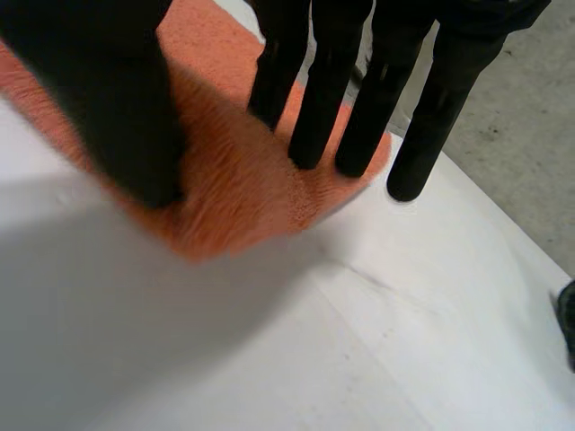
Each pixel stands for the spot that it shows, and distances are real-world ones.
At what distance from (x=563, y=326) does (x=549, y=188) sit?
1.037ft

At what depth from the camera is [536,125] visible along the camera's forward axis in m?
0.539

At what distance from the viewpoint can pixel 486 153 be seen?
0.582 m

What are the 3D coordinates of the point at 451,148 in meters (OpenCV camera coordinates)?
(0.289, -0.111, 0.609)

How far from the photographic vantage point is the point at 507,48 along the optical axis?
1.769ft

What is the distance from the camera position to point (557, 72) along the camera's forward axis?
514 mm

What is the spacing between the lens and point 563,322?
12.45 inches

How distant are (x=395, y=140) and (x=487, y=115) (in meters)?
0.247

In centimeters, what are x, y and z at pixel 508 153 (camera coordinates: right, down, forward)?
(36.1, -9.6, 56.6)

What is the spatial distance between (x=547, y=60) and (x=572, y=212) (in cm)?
23.1

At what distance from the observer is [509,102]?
0.551m

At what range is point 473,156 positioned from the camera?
1.946 ft

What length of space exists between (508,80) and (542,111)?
0.070 metres

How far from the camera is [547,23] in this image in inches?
20.07

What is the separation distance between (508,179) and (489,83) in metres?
0.156

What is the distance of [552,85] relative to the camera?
1.703ft

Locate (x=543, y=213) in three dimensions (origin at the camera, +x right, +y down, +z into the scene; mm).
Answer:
(412, 1, 558)
